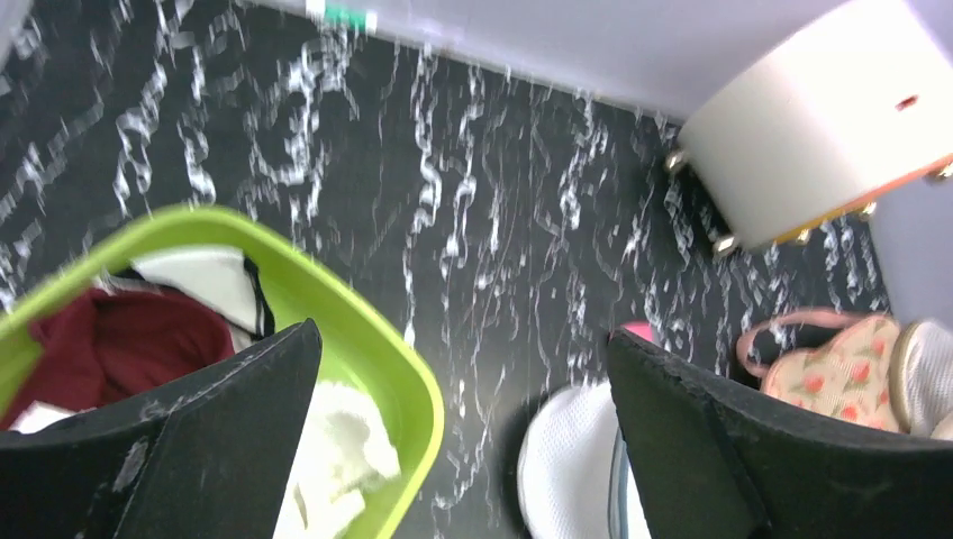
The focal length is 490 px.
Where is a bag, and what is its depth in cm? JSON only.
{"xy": [828, 381], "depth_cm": 54.7}
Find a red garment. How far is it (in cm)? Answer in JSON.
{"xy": [124, 341], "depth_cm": 32.5}
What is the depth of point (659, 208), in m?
0.61
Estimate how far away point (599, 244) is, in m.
0.56
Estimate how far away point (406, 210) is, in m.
0.49
